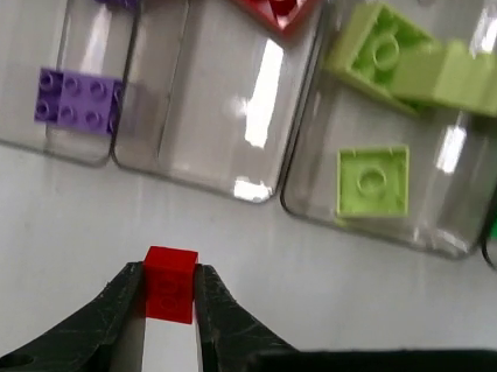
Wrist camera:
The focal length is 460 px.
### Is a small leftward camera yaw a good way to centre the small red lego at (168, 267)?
yes

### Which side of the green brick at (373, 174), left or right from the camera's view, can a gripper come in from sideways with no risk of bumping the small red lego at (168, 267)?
right

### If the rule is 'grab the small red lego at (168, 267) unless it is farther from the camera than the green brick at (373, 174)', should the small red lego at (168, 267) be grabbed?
yes

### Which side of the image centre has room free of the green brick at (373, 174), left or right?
left

